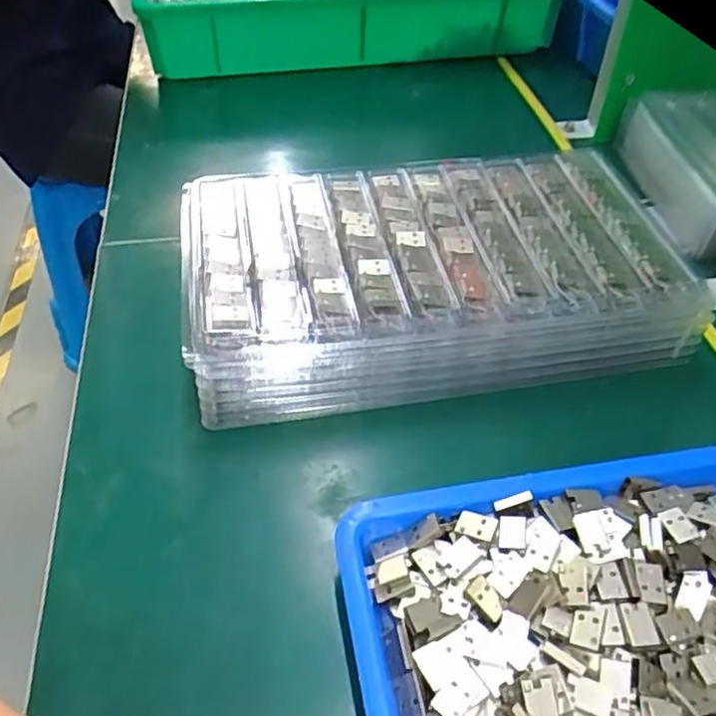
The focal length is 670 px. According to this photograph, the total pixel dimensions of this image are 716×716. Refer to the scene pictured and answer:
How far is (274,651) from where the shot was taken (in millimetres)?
301

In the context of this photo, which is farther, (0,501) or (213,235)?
(0,501)

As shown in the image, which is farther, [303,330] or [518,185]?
[518,185]

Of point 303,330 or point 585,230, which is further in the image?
point 585,230

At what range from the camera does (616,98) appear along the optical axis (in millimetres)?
577

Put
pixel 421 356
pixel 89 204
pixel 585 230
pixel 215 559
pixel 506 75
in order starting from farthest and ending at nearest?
1. pixel 89 204
2. pixel 506 75
3. pixel 585 230
4. pixel 421 356
5. pixel 215 559

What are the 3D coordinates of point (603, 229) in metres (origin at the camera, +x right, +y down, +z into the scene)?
(0.154, -0.080, 0.416)

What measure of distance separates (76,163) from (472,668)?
1.038 m

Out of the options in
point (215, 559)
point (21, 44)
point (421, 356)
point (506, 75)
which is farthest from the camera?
point (21, 44)

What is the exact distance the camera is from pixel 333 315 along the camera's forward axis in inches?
14.28

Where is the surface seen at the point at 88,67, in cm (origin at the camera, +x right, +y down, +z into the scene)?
(-42.6, -46.0, 106.1)

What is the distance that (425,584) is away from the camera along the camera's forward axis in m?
0.298

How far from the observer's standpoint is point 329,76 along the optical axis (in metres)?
0.701

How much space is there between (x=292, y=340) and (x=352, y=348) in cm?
3.2

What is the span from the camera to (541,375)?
1.269ft

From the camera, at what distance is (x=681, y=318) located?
0.383m

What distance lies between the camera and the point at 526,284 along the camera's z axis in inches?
15.02

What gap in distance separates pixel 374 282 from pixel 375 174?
10.7 cm

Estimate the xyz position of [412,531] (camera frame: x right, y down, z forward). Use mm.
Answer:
(26, 81, 311)

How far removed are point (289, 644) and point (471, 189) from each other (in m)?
0.298

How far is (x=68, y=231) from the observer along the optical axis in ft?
4.056

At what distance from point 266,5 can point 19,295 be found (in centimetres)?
119.5

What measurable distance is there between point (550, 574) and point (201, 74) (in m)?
0.597
